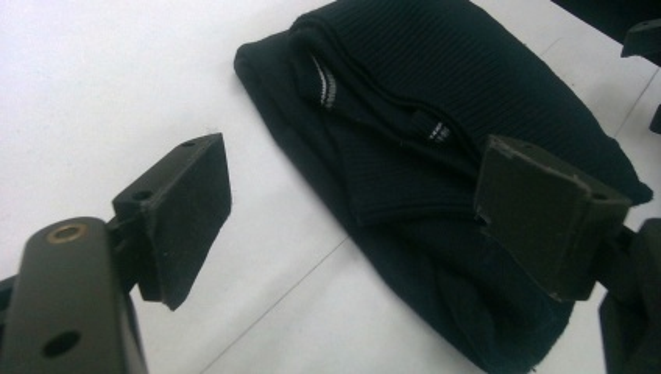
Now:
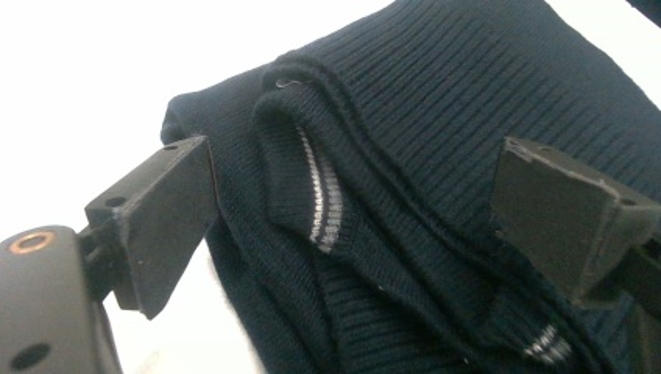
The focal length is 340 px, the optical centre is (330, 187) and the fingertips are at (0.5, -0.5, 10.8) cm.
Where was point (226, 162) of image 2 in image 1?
[274, 72]
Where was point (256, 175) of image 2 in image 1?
[290, 75]
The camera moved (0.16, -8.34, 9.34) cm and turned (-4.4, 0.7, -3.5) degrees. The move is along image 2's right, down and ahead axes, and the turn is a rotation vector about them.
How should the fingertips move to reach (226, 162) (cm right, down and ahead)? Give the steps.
Match in image 1: (274, 72)
Lens distortion: small
Without the rotation = (274, 72) rotated by (4.4, -0.7, 3.5) degrees = (276, 38)
Shift in y = 38 - 162 = -124 px
Pixels from centre = 38 - 187 = -149 px
Depth = (focal length * move down - pixels from centre * move ahead) / shift = (340 * (-8.34) - (-149) * 9.34) / (-124) = (-2835.6 - (-1391.66)) / (-124) = -1443.94 / (-124) = 11.6 cm
Right of the camera = (x - centre x) * depth / focal length = (226 - 330) * 11.6 / 340 = -3.5 cm
Down from the camera = (y - centre y) * depth / focal length = (162 - 187) * 11.6 / 340 = -0.9 cm
From the fingertips = (right, down, depth) - fingertips = (-3.5, -0.9, 11.6) - (0.5, -0.5, 10.8) = (-4.0, -0.4, 0.8) cm
Is that point where the fingertips would close? maybe
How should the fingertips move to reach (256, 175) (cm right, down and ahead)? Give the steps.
Match in image 1: (290, 75)
Lens distortion: small
Without the rotation = (290, 75) rotated by (4.4, -0.7, 3.5) degrees = (292, 43)
Shift in y = 43 - 175 = -132 px
Pixels from centre = 43 - 187 = -144 px
Depth = (focal length * move down - pixels from centre * move ahead) / shift = (340 * (-8.34) - (-144) * 9.34) / (-132) = (-2835.6 - (-1344.96)) / (-132) = -1490.64 / (-132) = 11.3 cm
Right of the camera = (x - centre x) * depth / focal length = (256 - 330) * 11.3 / 340 = -2.5 cm
Down from the camera = (y - centre y) * depth / focal length = (175 - 187) * 11.3 / 340 = -0.4 cm
From the fingertips = (right, down, depth) - fingertips = (-2.5, -0.4, 11.3) - (0.5, -0.5, 10.8) = (-3.0, 0.1, 0.5) cm
Is that point where the fingertips would close? maybe
